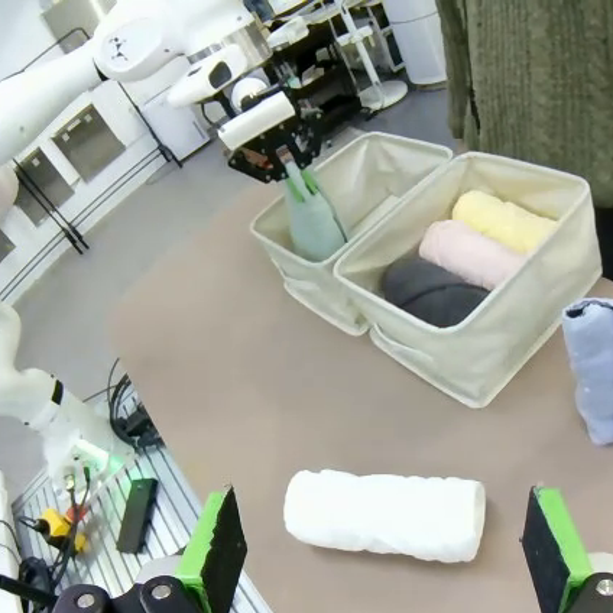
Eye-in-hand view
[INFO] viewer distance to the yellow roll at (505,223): 67 cm.
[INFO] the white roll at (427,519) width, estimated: 8 cm.
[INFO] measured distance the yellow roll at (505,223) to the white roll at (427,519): 41 cm.
